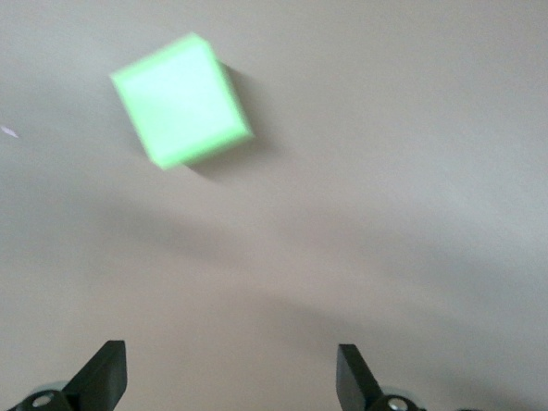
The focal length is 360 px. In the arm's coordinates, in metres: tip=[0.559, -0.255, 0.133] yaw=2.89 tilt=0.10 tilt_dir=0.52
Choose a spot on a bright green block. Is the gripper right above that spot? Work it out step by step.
Bright green block: at (176, 93)
Where the gripper would land: (254, 275)
Error right in the image ≈ -0.041 m
Error up in the image ≈ 0.133 m
Image right, in the arm's axes = (cos(yaw), sin(yaw)) = (cos(2.89), sin(2.89)) = (-0.969, 0.249)
Image up, in the arm's axes = (-sin(yaw), cos(yaw)) = (-0.249, -0.969)
Move = error right · image right + error up · image up = -0.041 · (-0.969, 0.249) + 0.133 · (-0.249, -0.969) = (0.007, -0.139) m
Target = tip + move = (0.559, -0.255) + (0.007, -0.139) = (0.566, -0.394) m
Length of the move = √(0.007² + (-0.139)²) = 0.139 m
Lined up (within 0.02 m)? 0.139 ≥ 0.02, so no
